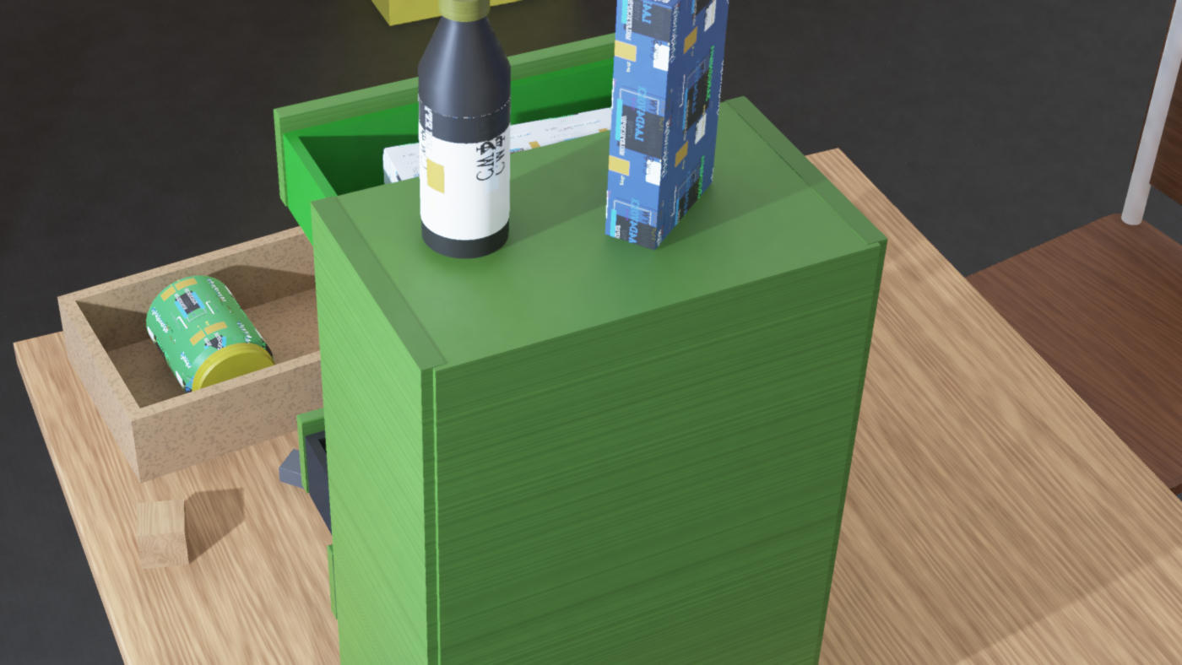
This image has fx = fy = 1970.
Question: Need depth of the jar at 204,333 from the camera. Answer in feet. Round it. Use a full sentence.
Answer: The jar at 204,333 sits 6 feet from the camera.

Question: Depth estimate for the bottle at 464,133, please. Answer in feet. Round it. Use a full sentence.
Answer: The distance between the lens and the bottle at 464,133 is 4 feet.

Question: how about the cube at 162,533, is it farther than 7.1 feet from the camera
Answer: No

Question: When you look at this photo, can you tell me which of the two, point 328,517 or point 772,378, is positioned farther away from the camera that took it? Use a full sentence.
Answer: In terms of distance to the camera, between point 328,517 and point 772,378 the larger belongs to point 328,517.

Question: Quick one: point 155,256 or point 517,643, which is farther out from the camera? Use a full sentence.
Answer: Of the pair point 517,643 and point 155,256, the one farther out is point 155,256.

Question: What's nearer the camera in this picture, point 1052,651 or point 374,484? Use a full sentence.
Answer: Of point 1052,651 and point 374,484, the lower depth value goes to point 374,484.

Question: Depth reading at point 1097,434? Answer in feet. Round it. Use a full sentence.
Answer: The camera is separated from point 1097,434 by 6 feet.

